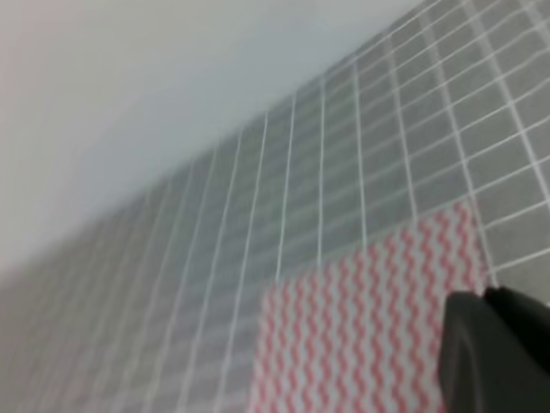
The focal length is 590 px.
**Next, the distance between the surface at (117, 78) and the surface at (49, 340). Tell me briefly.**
Going straight from the surface at (117, 78) to the surface at (49, 340) covers 35.3 cm.

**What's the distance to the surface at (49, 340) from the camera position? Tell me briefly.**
The surface at (49, 340) appears at a camera distance of 76.9 cm.

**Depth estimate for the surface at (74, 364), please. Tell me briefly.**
Relative to the camera, the surface at (74, 364) sits at a depth of 68.0 cm.

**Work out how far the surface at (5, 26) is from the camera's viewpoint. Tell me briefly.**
The surface at (5, 26) has a depth from the camera of 68.0 cm.

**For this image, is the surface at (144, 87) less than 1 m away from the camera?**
yes

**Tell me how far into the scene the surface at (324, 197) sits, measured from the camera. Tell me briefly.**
The z-distance from the camera to the surface at (324, 197) is 57.2 cm.

